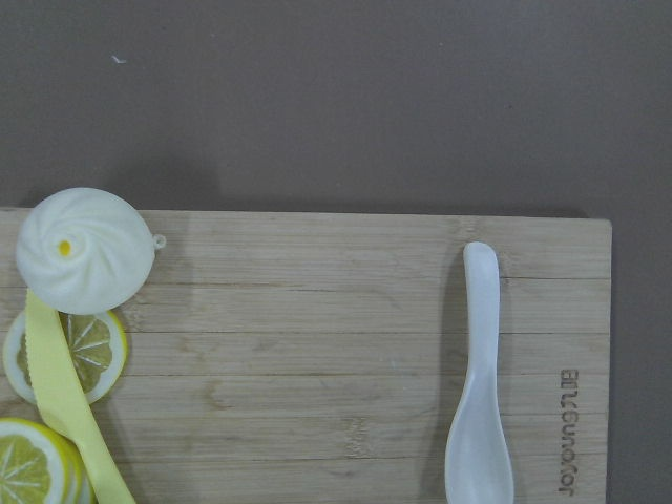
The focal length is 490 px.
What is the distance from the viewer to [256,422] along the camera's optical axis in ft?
0.845

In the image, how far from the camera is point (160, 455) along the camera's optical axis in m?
0.253

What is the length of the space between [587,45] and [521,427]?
0.225 meters

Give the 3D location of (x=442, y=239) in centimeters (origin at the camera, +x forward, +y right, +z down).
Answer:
(26.6, 5.8, -0.8)

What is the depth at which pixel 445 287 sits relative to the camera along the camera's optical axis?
0.266 m

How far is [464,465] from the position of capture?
253 mm

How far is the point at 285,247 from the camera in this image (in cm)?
25.9

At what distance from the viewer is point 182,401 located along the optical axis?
25.4 cm

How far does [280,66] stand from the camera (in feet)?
0.898

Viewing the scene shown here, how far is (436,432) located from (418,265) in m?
0.091

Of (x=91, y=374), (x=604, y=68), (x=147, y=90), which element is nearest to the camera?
(x=91, y=374)

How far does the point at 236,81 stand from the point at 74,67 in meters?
0.088

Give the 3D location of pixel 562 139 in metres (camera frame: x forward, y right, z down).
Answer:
(0.286, 0.132, -0.068)

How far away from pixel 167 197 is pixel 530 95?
21.6cm

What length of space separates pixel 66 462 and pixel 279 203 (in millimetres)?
167

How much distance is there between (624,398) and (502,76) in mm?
202

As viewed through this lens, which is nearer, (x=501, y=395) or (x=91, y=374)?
(x=91, y=374)

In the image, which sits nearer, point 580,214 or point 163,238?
point 163,238

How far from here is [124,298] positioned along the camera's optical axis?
0.231m

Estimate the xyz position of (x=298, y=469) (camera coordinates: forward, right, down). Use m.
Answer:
(0.259, -0.020, 0.114)

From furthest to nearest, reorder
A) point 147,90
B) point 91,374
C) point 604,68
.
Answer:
point 604,68, point 147,90, point 91,374

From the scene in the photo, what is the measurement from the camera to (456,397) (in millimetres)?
266

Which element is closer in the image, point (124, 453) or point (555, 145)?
point (124, 453)
